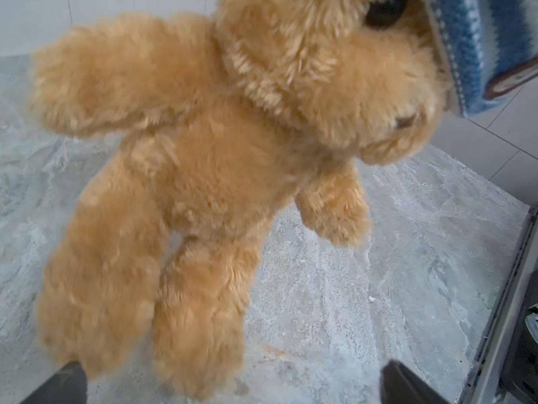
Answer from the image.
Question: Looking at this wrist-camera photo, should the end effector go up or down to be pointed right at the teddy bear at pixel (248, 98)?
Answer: up

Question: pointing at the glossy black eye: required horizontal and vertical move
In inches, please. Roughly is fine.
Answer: right: 2 inches and up: 4 inches

